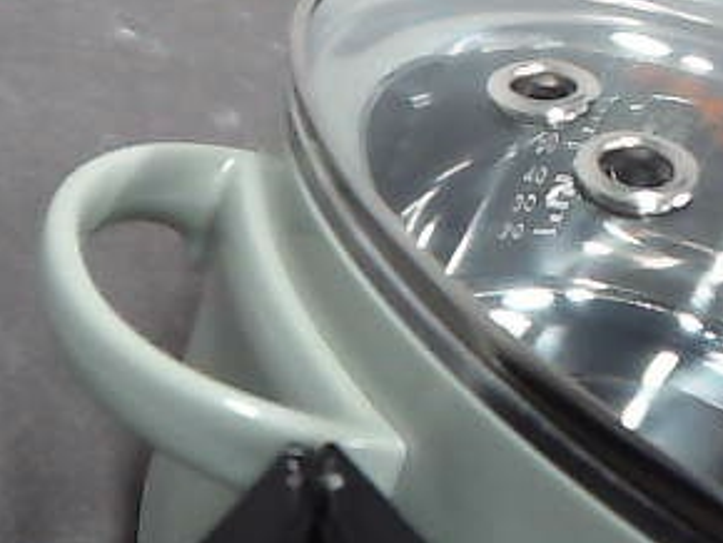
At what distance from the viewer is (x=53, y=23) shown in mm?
496

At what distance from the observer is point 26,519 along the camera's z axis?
0.27 metres

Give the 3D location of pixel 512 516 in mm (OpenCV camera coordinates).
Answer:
(18, 29, 136)

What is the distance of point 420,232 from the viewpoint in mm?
243

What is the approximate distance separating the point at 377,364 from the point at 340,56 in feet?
0.27

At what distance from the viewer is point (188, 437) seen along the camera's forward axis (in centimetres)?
13.9

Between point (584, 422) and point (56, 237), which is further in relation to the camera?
point (56, 237)

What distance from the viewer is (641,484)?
0.423ft

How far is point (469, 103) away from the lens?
0.821 feet

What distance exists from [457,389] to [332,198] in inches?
1.54

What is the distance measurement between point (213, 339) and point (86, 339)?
3.7 centimetres

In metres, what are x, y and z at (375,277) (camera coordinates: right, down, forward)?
(0.002, 0.001, 0.154)

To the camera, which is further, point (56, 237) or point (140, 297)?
point (140, 297)

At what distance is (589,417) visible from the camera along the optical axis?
0.432 feet

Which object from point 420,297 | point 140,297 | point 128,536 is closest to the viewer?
point 420,297

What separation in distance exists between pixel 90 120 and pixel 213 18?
0.14 metres

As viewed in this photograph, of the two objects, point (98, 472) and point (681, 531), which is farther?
point (98, 472)

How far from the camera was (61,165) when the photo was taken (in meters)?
0.40

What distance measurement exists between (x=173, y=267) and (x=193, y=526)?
0.651 ft

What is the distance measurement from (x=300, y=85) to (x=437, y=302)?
0.189ft

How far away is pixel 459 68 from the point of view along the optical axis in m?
0.24

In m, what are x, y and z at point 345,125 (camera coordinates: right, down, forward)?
(-0.003, -0.025, 0.193)

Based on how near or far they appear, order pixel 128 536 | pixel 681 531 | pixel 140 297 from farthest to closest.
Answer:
pixel 140 297, pixel 128 536, pixel 681 531
